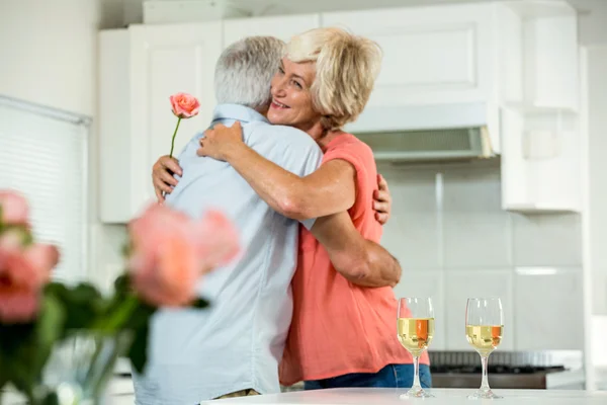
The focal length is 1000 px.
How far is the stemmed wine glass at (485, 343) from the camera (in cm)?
169.5
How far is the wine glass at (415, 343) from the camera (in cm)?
168.7
